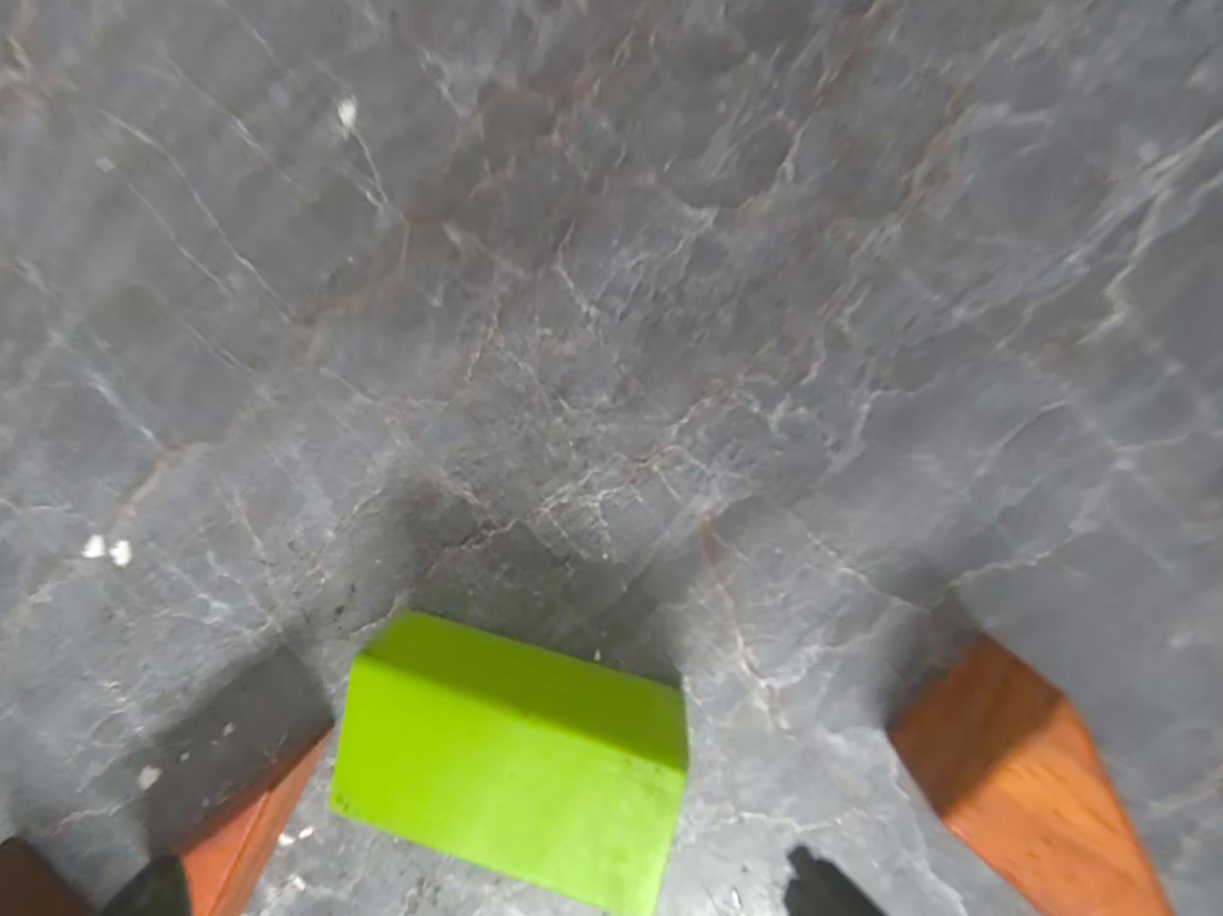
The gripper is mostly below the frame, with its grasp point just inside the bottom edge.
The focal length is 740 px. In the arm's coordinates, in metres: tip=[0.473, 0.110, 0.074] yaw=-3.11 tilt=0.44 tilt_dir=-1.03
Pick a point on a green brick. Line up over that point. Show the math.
Green brick: pixel (514, 753)
Where the gripper would land: (550, 767)
Offset right in the image ≈ -0.007 m
Offset up in the image ≈ 0.001 m
Image right, in the arm's axes = (cos(yaw), sin(yaw)) = (cos(-3.11), sin(-3.11)) = (-1.000, -0.032)
Image up, in the arm's axes = (-sin(yaw), cos(yaw)) = (0.032, -1.000)
Move = offset right * image right + offset up * image up = -0.007 * (-1.000, -0.032) + 0.001 * (0.032, -1.000) = (0.007, -0.001) m
Target = tip + move = (0.473, 0.110) + (0.007, -0.001) = (0.480, 0.109) m
Length of the move = sqrt(0.007^2 + (-0.001)^2) = 0.007 m
Lined up before the move (within 0.02 m)? 0.007 < 0.02, so yes
